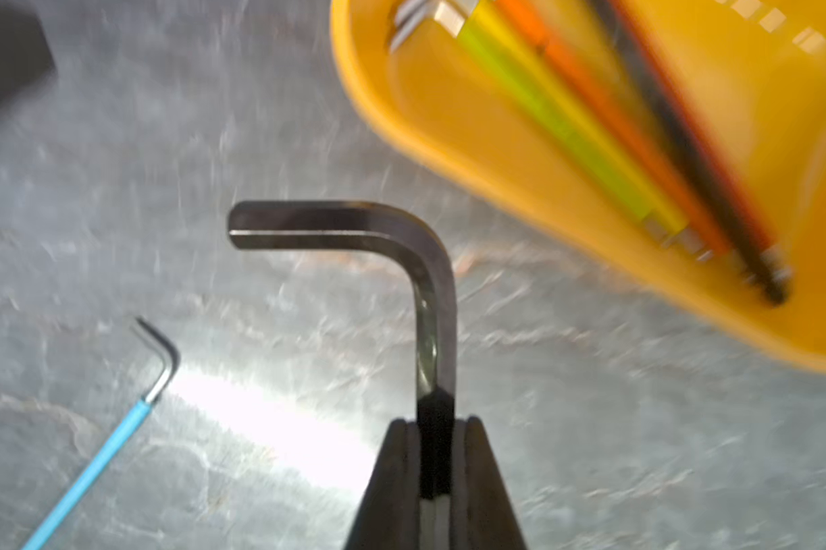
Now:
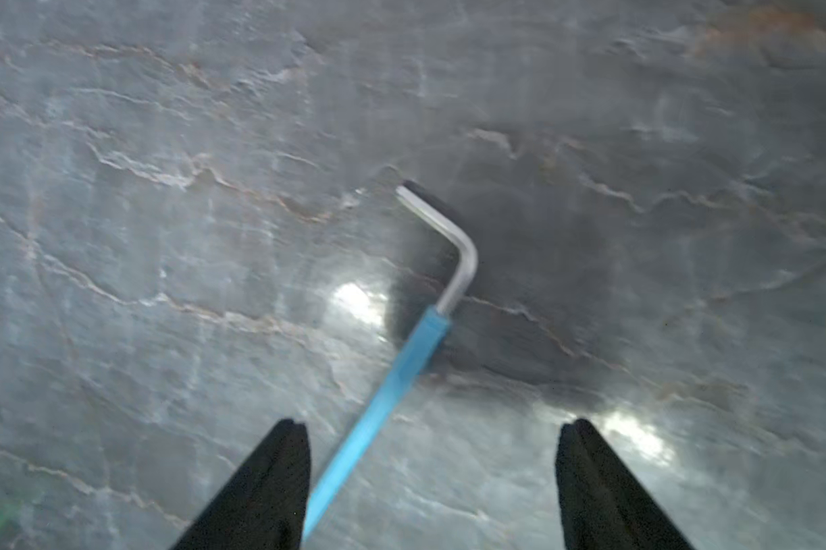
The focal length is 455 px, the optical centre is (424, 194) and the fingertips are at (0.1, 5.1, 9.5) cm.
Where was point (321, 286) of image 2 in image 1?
[74, 380]
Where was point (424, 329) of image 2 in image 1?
[136, 410]
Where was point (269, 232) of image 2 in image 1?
[44, 343]
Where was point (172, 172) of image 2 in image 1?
out of view
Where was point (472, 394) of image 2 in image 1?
[163, 451]
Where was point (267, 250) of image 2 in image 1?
[41, 354]
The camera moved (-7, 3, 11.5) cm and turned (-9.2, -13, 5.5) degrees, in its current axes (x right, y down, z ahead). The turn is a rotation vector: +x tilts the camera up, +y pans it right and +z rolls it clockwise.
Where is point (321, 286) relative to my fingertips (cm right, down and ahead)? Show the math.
Same point in image 1: (74, 380)
Lens distortion: small
Without the rotation = (74, 380) rotated by (9.2, 13, -5.5) degrees = (240, 305)
Shift in x = 240 - 321 = -81 px
Pixels from centre = 240 - 424 = -184 px
Depth = (focal length * move right - pixels from centre * move ahead) / shift = (455 * (-7) - (-184) * 11.5) / (-81) = (-3185 - (-2116)) / (-81) = -1069 / (-81) = 13.2 cm
Right of the camera ~ -3.0 cm
Down from the camera ~ 2.5 cm
Offset = (right, down, depth) - fingertips = (-3.0, 2.5, 13.2) - (0.1, 5.1, 9.5) = (-3.1, -2.6, 3.7) cm
Between the fingers? no
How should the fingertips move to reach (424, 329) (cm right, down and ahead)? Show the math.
Same point in image 1: (136, 410)
Lens distortion: small
Without the rotation = (136, 410) rotated by (9.2, 13, -5.5) degrees = (291, 328)
Shift in x = 291 - 424 = -133 px
Pixels from centre = 291 - 424 = -133 px
Depth = (focal length * move right - pixels from centre * move ahead) / shift = (455 * (-7) - (-133) * 11.5) / (-133) = (-3185 - (-1529.5)) / (-133) = -1655.5 / (-133) = 12.4 cm
Right of the camera ~ 0.0 cm
Down from the camera ~ 3.5 cm
Offset = (right, down, depth) - fingertips = (0.0, 3.5, 12.4) - (0.1, 5.1, 9.5) = (-0.1, -1.6, 2.9) cm
Between the fingers? no
